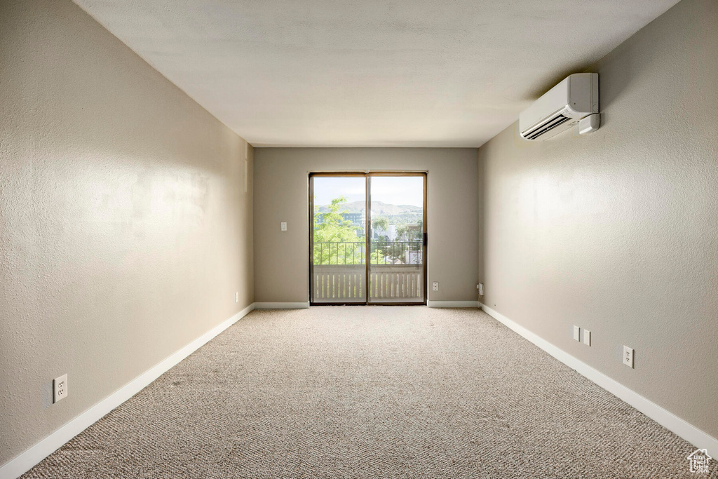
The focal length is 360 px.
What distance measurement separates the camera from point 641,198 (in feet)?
6.95

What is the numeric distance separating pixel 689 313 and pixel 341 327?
3004mm

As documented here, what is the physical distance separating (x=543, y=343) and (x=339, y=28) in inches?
121

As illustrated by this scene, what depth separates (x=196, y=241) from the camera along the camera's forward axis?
3.30 m

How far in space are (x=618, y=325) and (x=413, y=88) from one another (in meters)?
2.24

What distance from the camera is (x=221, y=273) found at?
3.90 m

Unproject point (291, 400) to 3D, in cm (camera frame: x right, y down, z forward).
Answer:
(-42, 100, 226)

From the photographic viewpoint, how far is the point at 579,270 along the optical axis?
274 cm

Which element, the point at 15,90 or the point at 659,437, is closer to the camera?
the point at 15,90

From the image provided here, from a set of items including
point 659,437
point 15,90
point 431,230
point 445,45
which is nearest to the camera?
point 15,90

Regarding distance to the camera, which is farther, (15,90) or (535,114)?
(535,114)

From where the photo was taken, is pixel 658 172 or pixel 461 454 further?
pixel 658 172

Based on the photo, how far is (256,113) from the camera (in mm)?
3574

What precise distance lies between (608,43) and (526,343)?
8.36 ft

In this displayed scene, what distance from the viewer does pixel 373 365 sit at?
2902 millimetres

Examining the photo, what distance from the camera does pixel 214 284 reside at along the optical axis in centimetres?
371

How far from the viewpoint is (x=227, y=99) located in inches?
126

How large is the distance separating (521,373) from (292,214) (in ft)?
11.4

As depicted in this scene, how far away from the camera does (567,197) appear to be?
289 cm

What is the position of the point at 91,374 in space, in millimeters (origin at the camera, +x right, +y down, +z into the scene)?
(-1484, 751, 2018)

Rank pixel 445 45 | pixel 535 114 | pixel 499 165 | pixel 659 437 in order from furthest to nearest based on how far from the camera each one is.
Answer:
pixel 499 165 → pixel 535 114 → pixel 445 45 → pixel 659 437

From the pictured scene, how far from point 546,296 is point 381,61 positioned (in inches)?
96.3

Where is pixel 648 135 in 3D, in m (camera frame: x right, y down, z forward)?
(1.65, -0.59, 2.07)
